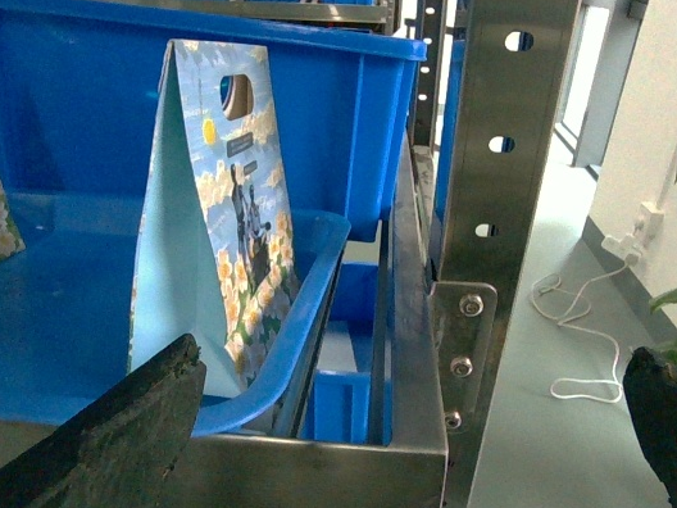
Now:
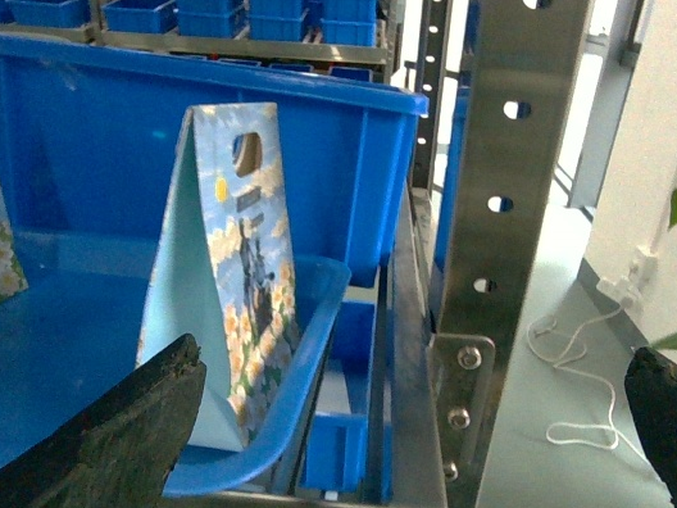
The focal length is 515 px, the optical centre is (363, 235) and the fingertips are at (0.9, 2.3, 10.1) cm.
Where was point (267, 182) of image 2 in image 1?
[260, 128]
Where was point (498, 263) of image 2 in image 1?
[499, 206]
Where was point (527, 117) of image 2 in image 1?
[529, 50]
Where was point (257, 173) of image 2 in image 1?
[248, 118]
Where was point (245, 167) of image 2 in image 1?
[236, 111]
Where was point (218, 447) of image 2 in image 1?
[217, 394]
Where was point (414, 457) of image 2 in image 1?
[415, 400]
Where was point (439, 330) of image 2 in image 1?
[440, 278]
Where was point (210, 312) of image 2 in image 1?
[203, 258]
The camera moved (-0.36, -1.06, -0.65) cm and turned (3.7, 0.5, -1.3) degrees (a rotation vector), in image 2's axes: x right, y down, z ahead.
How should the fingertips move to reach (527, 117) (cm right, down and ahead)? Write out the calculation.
Same point in image 1: (529, 50)
Lens distortion: small
Corrected for the turn = (529, 50) rotated by (-3.7, -0.5, 1.3) degrees = (524, 91)
Disparity in y = 91 − 117 = -26 px
Pixels from centre = 91 − 235 = -144 px
Depth = (focal length × move down − pixels from centre × move ahead) ÷ disparity = (515 × (-1.06) − (-144) × (-0.65)) ÷ (-26) = (-545.9 − 93.6) ÷ (-26) = -639.5 ÷ (-26) = 24.6 cm
Right of the camera = (x − centre x) × depth ÷ focal length = (527 − 363) × 24.6 ÷ 515 = 7.8 cm
Down from the camera = (y − centre y) × depth ÷ focal length = (117 − 235) × 24.6 ÷ 515 = -5.6 cm
Offset = (right, down, depth) − fingertips = (7.8, -5.6, 24.6) − (0.9, 2.3, 10.1) = (6.9, -7.9, 14.5) cm
If I closed now, would that point be between the fingertips? no
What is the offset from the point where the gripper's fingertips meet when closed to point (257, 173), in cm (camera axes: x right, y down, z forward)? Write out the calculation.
Same point in image 1: (248, 118)
Lens distortion: small
Corrected for the turn = (248, 118) rotated by (-3.7, -0.5, 1.3) degrees = (247, 150)
Disparity in y = 150 − 173 = -23 px
Pixels from centre = 150 − 235 = -85 px
Depth = (focal length × move down − pixels from centre × move ahead) ÷ disparity = (515 × (-1.06) − (-85) × (-0.65)) ÷ (-23) = (-545.9 − 55.25) ÷ (-23) = -601.15 ÷ (-23) = 26.1 cm
Right of the camera = (x − centre x) × depth ÷ focal length = (257 − 363) × 26.1 ÷ 515 = -5.4 cm
Down from the camera = (y − centre y) × depth ÷ focal length = (173 − 235) × 26.1 ÷ 515 = -3.1 cm
Offset = (right, down, depth) − fingertips = (-5.4, -3.1, 26.1) − (0.9, 2.3, 10.1) = (-6.3, -5.4, 16.0) cm
If I closed now, would that point be between the fingertips? no
